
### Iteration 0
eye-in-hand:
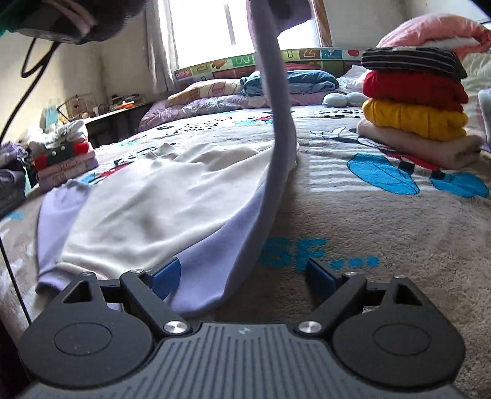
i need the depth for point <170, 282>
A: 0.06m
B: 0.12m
B
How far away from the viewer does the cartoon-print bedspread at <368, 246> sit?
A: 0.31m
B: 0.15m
B
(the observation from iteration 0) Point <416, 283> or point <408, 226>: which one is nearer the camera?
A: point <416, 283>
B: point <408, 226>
A
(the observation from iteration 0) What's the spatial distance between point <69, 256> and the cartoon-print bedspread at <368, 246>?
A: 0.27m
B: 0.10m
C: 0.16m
A

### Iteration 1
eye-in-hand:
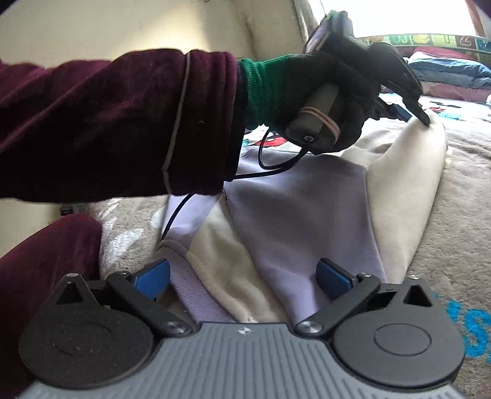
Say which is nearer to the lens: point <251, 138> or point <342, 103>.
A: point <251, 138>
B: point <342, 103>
B
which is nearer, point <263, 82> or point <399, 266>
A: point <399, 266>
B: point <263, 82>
A

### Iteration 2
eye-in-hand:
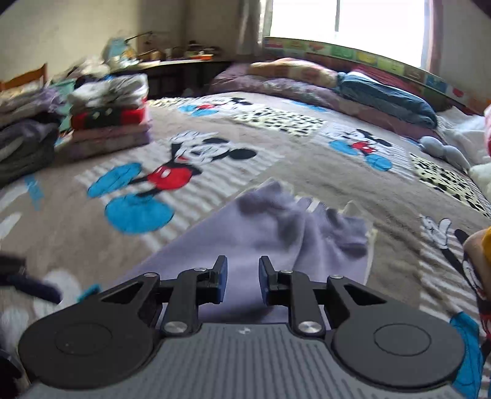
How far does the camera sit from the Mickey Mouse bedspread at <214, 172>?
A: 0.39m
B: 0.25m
A
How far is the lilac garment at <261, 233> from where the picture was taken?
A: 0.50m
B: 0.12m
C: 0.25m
C

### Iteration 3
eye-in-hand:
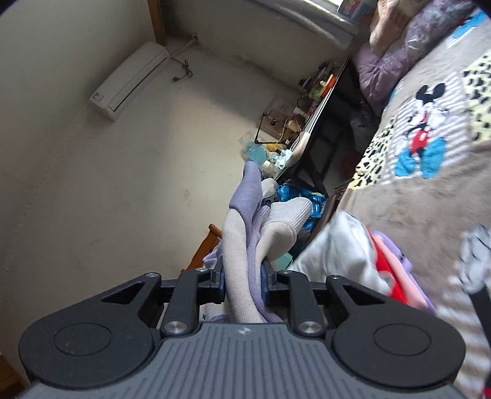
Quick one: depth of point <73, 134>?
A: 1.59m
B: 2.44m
A
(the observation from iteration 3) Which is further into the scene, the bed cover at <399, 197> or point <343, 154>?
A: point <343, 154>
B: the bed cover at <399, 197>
A
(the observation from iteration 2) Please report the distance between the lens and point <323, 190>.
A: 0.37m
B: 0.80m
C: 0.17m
A
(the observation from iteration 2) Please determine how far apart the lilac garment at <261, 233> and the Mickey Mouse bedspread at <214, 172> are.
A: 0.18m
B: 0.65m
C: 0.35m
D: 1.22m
A
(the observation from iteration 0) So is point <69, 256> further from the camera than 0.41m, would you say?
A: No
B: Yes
A
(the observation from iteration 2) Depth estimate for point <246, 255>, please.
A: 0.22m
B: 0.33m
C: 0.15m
A
